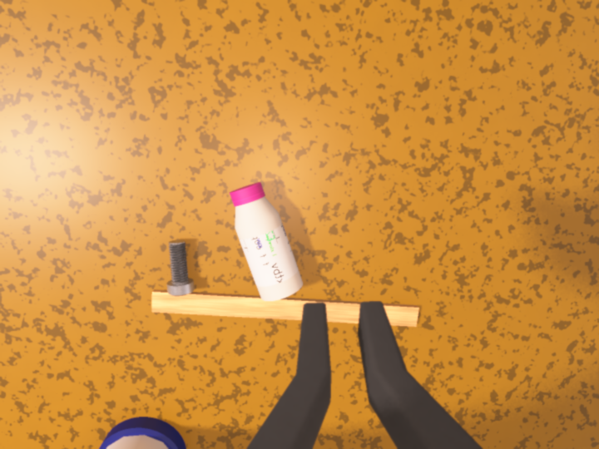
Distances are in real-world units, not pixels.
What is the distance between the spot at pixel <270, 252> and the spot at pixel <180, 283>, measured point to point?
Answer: 4 inches
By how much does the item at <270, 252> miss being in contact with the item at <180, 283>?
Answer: 2 inches
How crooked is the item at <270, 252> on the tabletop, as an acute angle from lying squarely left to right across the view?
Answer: 72 deg
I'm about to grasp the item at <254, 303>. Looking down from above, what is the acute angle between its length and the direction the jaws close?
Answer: 7 deg
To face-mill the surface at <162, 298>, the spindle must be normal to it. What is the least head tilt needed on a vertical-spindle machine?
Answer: 0 deg
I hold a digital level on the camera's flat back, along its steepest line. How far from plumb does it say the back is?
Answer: 78 deg
